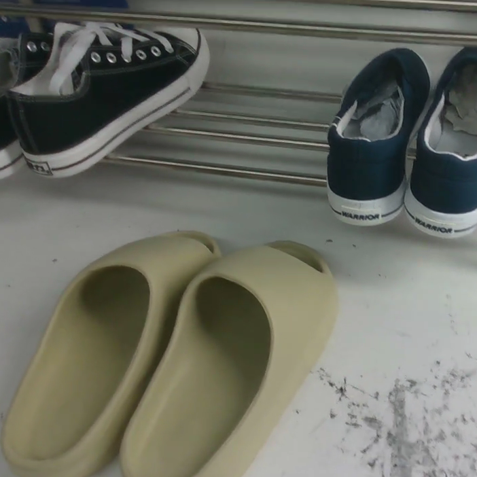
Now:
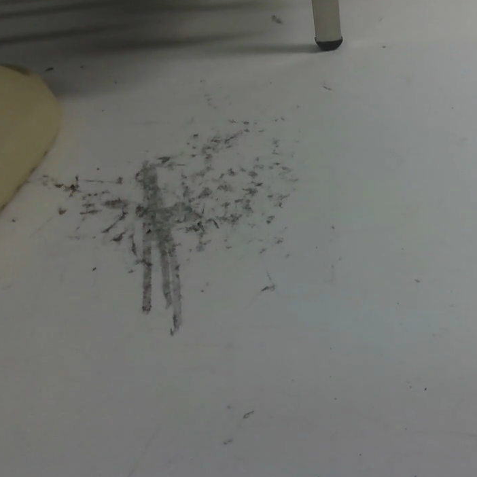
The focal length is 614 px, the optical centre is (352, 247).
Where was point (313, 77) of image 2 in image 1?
out of view
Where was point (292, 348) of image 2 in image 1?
out of view
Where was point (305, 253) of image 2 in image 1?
out of view
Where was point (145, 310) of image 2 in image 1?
out of view
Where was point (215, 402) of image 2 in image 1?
out of view
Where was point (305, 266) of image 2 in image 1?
out of view
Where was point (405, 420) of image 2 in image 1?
out of view
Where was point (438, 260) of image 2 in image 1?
out of view
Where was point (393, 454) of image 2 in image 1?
out of view
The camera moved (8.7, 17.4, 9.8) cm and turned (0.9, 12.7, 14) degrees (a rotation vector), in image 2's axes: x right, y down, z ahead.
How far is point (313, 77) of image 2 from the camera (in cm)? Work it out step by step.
In image 1: out of view, so can't triangulate
Depth by eye ≈ 46.1 cm
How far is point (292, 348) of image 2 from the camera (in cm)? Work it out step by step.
In image 1: out of view, so can't triangulate
Depth by eye ≈ 28.5 cm
